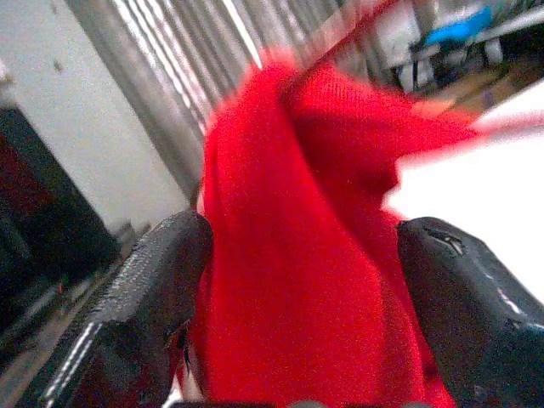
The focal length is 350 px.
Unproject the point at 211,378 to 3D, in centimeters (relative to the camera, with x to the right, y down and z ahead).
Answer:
(-1.8, 4.9, 10.0)

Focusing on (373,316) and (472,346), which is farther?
(373,316)

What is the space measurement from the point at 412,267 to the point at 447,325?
18mm

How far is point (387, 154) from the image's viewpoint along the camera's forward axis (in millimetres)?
100

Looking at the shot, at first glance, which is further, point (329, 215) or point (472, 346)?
point (329, 215)

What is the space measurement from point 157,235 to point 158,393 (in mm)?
33

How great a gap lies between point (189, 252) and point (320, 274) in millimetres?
38

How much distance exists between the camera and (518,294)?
0.061 metres

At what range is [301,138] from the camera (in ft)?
0.318

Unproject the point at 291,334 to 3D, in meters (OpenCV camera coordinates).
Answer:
(0.005, 0.037, 0.101)

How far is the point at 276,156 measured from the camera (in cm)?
9.4

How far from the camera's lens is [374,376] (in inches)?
4.05

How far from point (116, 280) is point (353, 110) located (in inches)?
2.83

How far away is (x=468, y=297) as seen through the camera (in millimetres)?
65

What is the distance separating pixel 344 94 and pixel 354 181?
26 millimetres

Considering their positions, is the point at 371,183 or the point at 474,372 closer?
the point at 474,372

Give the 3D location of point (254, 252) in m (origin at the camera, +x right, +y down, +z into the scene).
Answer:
(-0.005, 0.013, 0.098)

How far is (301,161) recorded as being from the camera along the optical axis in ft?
0.313

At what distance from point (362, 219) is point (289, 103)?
0.041 metres

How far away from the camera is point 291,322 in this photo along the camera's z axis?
10.0cm

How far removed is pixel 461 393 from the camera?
0.226ft
